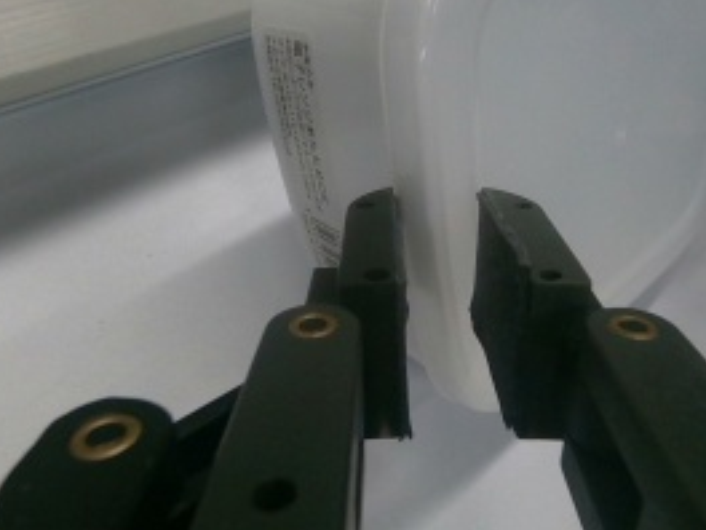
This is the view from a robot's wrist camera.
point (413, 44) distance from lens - 9 cm
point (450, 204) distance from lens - 10 cm
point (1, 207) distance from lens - 17 cm
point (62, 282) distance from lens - 16 cm
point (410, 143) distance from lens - 10 cm
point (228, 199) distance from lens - 19 cm
